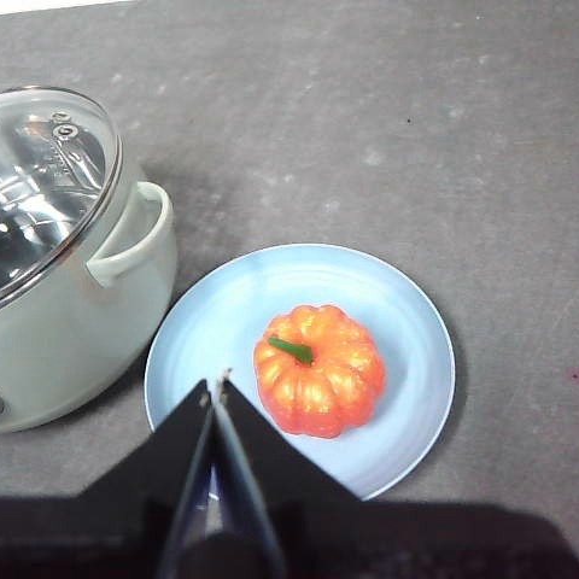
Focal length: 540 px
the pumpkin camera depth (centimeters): 31.2
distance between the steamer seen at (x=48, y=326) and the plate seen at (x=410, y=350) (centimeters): 23.1
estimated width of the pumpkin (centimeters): 7.4
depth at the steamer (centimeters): 32.2
